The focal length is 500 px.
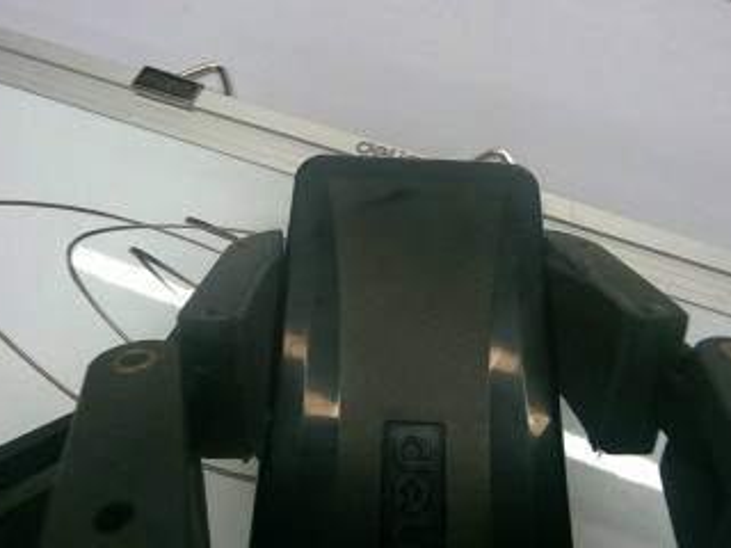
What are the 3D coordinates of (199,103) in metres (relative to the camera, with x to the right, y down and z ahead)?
(-0.046, -0.047, 0.138)

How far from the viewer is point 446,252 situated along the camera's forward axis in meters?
0.090

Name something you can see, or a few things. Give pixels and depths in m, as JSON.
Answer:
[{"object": "glossy black eraser", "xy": [416, 343], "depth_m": 0.082}]

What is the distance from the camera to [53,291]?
4.71 inches

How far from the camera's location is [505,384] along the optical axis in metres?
0.079

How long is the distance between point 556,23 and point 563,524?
0.160 meters

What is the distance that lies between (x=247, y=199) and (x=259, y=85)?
4.6cm

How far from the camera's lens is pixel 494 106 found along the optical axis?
15.3cm

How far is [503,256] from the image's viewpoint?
0.090 m

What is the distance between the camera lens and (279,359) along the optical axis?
8.4 centimetres

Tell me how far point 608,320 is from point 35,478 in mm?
82

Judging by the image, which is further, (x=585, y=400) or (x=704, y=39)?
(x=704, y=39)

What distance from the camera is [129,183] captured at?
0.131 meters

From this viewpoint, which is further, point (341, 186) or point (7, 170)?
point (7, 170)

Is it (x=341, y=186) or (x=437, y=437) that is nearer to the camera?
(x=437, y=437)

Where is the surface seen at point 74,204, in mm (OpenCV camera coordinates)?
(-75, -18, 129)

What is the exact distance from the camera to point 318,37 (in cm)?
16.3

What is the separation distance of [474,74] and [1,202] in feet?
0.458
